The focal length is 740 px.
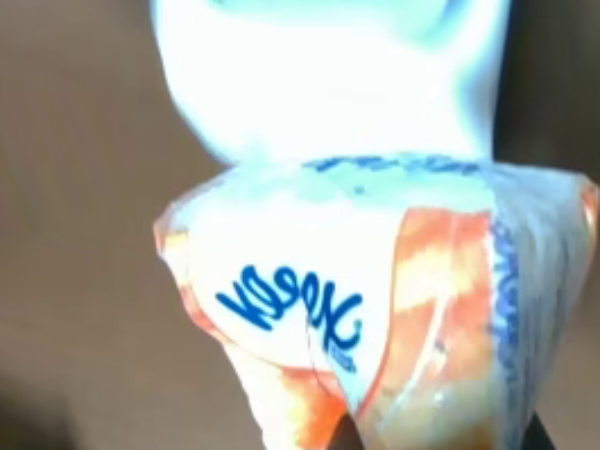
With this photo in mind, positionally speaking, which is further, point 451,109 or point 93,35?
point 93,35

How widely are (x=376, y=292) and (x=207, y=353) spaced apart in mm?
166

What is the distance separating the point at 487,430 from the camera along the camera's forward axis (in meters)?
0.071

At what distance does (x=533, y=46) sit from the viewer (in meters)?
0.218

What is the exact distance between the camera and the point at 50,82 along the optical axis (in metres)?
0.270

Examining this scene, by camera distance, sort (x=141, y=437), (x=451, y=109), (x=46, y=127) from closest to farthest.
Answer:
(x=451, y=109), (x=141, y=437), (x=46, y=127)

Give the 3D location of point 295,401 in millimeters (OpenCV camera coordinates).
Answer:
(0, 23, 97)

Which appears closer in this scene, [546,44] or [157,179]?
[546,44]

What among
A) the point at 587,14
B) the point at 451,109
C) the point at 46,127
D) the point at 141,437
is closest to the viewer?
the point at 451,109

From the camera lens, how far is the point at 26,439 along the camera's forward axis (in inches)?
9.69

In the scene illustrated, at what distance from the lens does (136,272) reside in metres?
0.245

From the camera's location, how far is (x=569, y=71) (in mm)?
213

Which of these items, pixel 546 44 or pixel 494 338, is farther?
pixel 546 44

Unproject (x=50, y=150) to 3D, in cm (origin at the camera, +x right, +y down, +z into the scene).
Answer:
(-8.2, -2.6, 26.4)

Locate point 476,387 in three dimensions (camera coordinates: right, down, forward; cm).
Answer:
(1.7, 1.6, 7.0)

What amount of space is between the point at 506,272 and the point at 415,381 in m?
0.014

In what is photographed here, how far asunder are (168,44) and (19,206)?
0.109 metres

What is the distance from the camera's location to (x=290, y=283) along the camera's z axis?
81mm

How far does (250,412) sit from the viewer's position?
225mm

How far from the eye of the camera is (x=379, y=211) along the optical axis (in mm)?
76

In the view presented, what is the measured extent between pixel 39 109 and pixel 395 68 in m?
0.154

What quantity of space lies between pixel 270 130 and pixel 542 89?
8.9 cm
